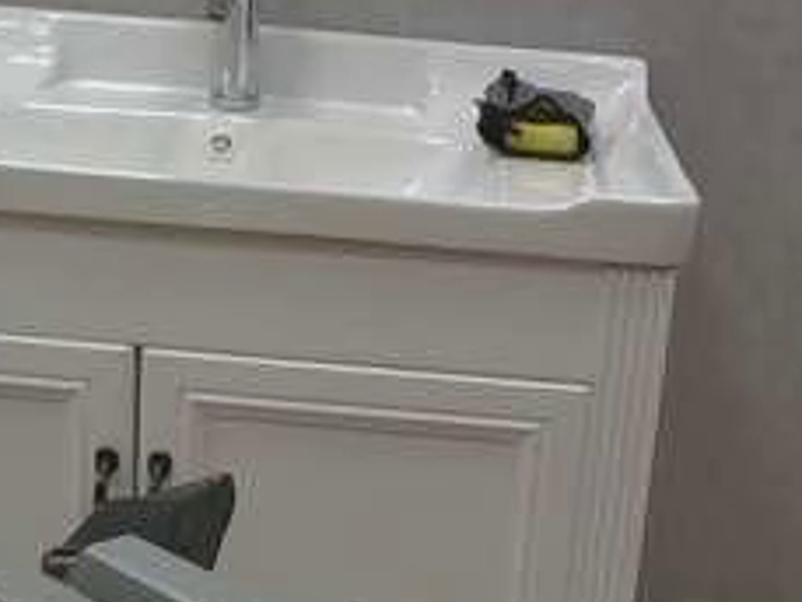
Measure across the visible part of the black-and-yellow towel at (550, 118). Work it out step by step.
Physical span ~ 9.4 cm
Endpoints: (476, 111), (591, 123)
Apparent span = sqrt((591 - 476)**2 + (123 - 111)**2) = 116 px
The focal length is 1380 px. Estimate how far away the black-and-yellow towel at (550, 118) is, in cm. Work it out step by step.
Depth = focal length * physical span / apparent span = 1380 * 9.4 / 116 = 111.8 cm
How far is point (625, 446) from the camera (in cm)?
91.2
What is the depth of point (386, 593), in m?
0.94
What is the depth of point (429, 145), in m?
1.15
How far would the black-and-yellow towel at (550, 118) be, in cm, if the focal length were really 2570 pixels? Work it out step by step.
Depth = focal length * physical span / apparent span = 2570 * 9.4 / 116 = 208.3 cm
